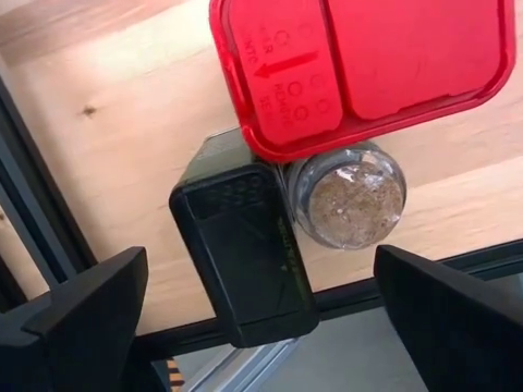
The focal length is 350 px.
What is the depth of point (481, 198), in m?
0.17
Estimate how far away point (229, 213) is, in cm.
10.4
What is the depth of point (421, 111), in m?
0.09
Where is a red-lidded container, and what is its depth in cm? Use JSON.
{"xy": [347, 70], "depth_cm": 8.5}
